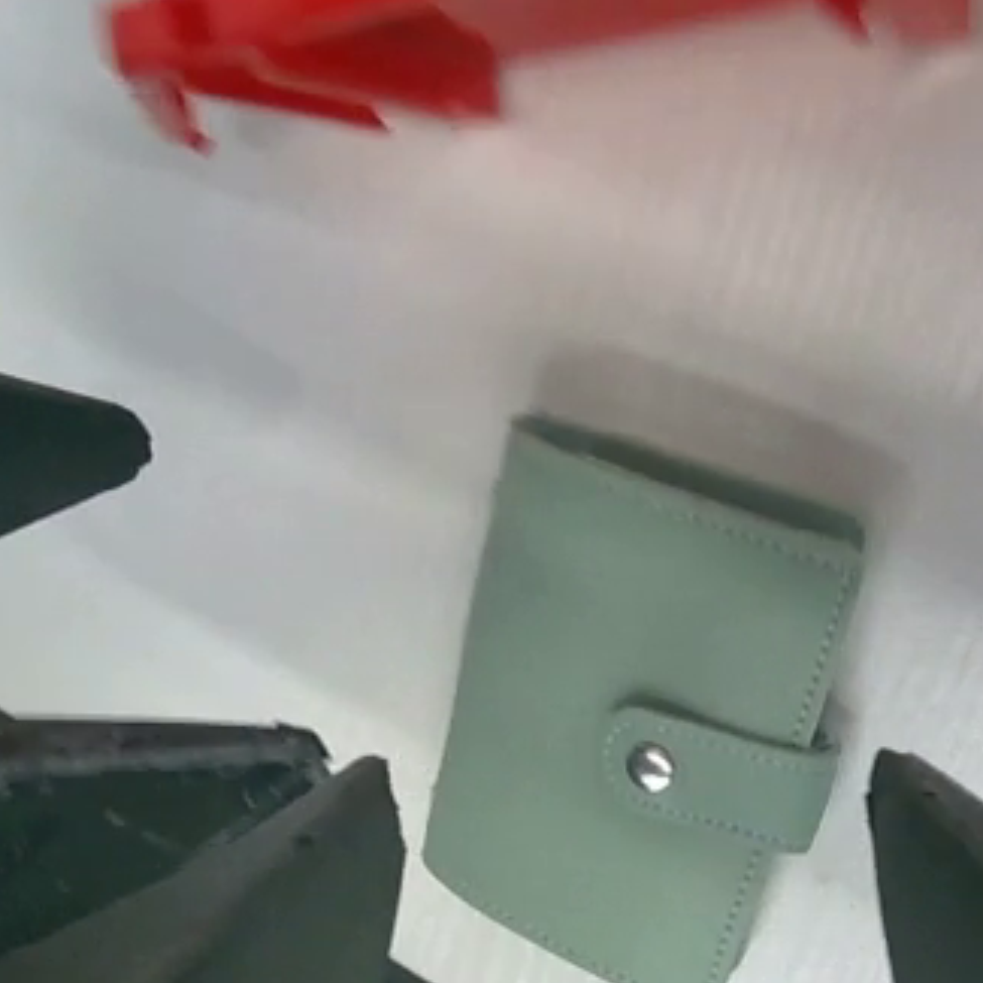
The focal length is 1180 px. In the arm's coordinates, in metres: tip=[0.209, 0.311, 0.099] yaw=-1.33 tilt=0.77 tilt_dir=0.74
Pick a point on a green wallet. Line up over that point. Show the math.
Green wallet: at (633, 754)
Where the gripper would land: (834, 632)
Error right in the image ≈ -0.039 m
Error up in the image ≈ -0.028 m
Image right, in the arm's axes = (cos(yaw), sin(yaw)) = (cos(-1.33), sin(-1.33)) = (0.238, -0.971)
Image up, in the arm's axes = (-sin(yaw), cos(yaw)) = (0.971, 0.238)
Move = error right × image right + error up × image up = -0.039 × (0.238, -0.971) + (-0.028) × (0.971, 0.238) = (-0.036, 0.031) m
New position = tip + move = (0.209, 0.311) + (-0.036, 0.031) = (0.173, 0.342) m
Length of the move = √((-0.036)² + 0.031²) = 0.048 m
Lined up before moving (within 0.02 m)? 0.048 ≥ 0.02, so no
